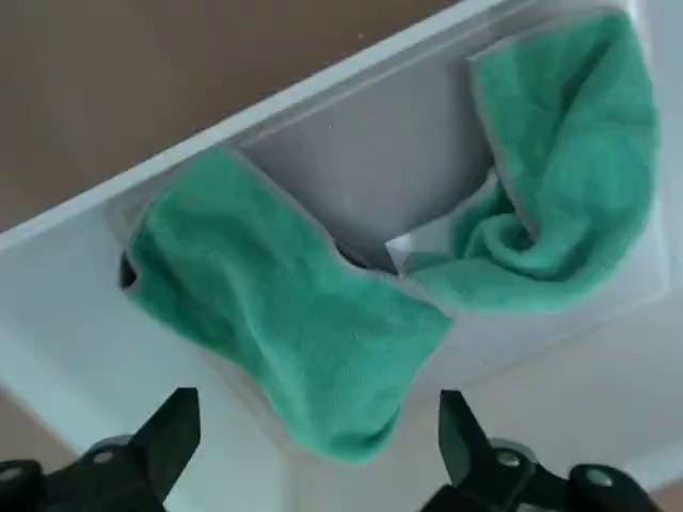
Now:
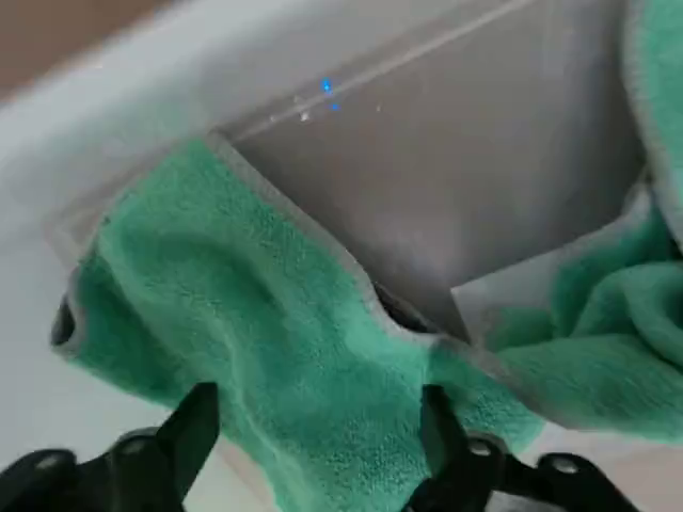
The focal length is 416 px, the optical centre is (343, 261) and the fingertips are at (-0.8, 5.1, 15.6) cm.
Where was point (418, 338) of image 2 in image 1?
[364, 272]
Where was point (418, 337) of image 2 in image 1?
[364, 272]
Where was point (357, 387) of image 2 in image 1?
[325, 308]
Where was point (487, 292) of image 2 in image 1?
[408, 244]
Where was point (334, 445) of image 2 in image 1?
[312, 349]
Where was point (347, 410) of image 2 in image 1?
[320, 325]
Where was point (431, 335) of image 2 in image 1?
[372, 270]
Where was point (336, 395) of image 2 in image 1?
[312, 316]
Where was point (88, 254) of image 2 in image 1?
[138, 227]
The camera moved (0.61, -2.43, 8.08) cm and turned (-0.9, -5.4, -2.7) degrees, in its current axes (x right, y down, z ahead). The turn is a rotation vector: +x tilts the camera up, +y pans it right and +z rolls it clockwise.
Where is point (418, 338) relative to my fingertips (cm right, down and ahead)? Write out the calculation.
Match in image 1: (364, 272)
Lens distortion: small
With the camera's turn undone = (364, 272) rotated by (0.9, 5.4, 2.7) degrees = (403, 267)
Disparity in y = 267 - 338 = -71 px
Pixels from centre = 267 - 261 = 6 px
Depth = (focal length × move down - pixels from centre × move ahead) / disparity = (416 × (-2.43) - 6 × 8.08) / (-71) = (-1010.88 - 48.48) / (-71) = -1059.36 / (-71) = 14.9 cm
Right of the camera = (x - centre x) × depth / focal length = (418 - 343) × 14.9 / 416 = 2.7 cm
Down from the camera = (y - centre y) × depth / focal length = (338 - 261) × 14.9 / 416 = 2.8 cm
Offset = (right, down, depth) - fingertips = (2.7, 2.8, 14.9) - (-0.8, 5.1, 15.6) = (3.5, -2.3, -0.7) cm
Is that point where the fingertips would close? no
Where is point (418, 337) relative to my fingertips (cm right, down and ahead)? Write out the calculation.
Match in image 1: (364, 272)
Lens distortion: small
With the camera's turn undone = (364, 272) rotated by (0.9, 5.4, 2.7) degrees = (403, 267)
Disparity in y = 267 - 337 = -70 px
Pixels from centre = 267 - 261 = 6 px
Depth = (focal length × move down - pixels from centre × move ahead) / disparity = (416 × (-2.43) - 6 × 8.08) / (-70) = (-1010.88 - 48.48) / (-70) = -1059.36 / (-70) = 15.1 cm
Right of the camera = (x - centre x) × depth / focal length = (418 - 343) × 15.1 / 416 = 2.7 cm
Down from the camera = (y - centre y) × depth / focal length = (337 - 261) × 15.1 / 416 = 2.8 cm
Offset = (right, down, depth) - fingertips = (2.7, 2.8, 15.1) - (-0.8, 5.1, 15.6) = (3.5, -2.3, -0.5) cm
Is that point where the fingertips would close? no
